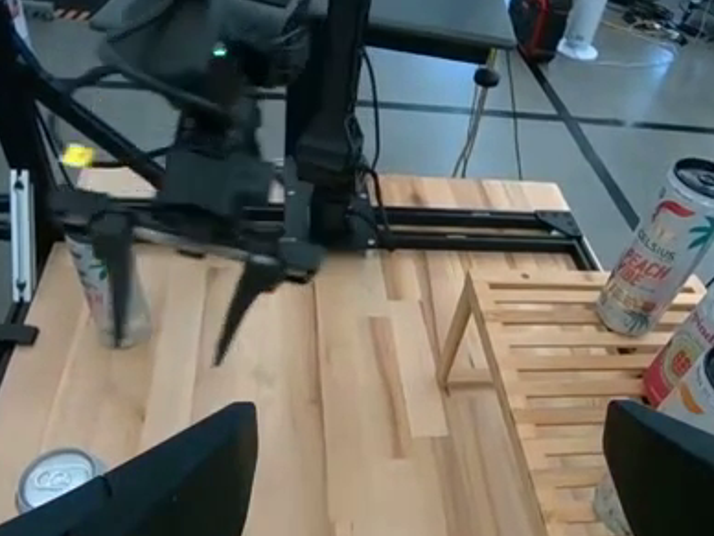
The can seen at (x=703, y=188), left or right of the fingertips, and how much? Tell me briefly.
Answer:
233 mm right, approximately.
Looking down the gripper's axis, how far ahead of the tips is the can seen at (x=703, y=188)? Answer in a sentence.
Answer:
That'd be 358 mm.
